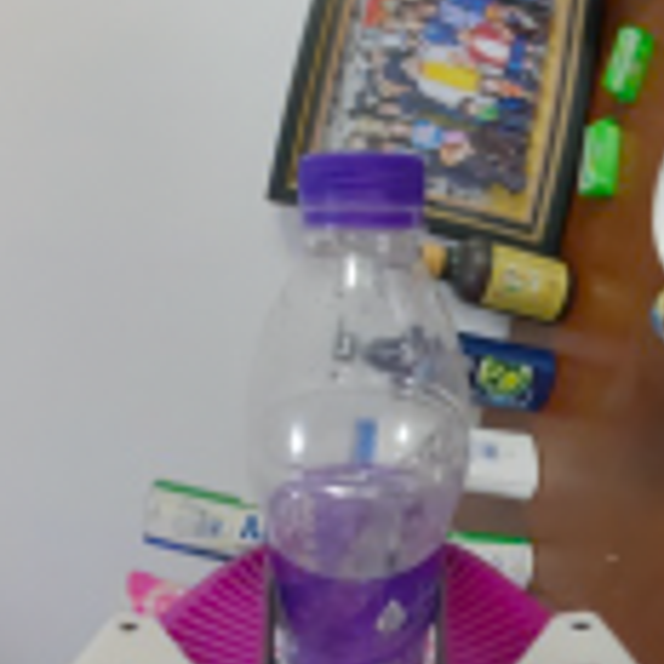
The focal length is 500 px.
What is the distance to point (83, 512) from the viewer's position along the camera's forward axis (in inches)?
29.96

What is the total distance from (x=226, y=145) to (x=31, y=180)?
0.308 metres

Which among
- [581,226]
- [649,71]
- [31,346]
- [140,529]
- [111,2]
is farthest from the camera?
[140,529]

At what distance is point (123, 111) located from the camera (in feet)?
1.952

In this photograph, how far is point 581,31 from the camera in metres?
0.456

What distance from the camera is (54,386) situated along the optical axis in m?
0.698

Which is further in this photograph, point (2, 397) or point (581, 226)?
point (2, 397)

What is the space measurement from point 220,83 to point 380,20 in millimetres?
220

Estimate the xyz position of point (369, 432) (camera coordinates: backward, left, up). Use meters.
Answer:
(-0.095, -0.007, -0.019)

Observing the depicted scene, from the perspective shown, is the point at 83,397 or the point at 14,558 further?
the point at 14,558

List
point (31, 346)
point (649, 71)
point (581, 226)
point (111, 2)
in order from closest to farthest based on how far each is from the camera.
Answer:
point (649, 71) → point (581, 226) → point (111, 2) → point (31, 346)

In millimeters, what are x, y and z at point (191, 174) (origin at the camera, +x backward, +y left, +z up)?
(-619, 186, 208)

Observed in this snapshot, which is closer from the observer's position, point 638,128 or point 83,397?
point 638,128

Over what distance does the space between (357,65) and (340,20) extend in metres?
0.067

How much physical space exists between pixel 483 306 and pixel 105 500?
67.3 centimetres

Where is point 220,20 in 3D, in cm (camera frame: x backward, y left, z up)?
(-56.2, 15.4, 41.8)

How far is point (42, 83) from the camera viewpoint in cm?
57.9

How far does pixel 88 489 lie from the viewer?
2.452ft

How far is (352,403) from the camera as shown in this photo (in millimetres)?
96

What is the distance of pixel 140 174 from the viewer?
0.619m

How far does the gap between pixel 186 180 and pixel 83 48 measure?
0.276 meters

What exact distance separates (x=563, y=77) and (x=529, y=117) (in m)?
0.071

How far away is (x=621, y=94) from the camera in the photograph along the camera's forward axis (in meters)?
0.393
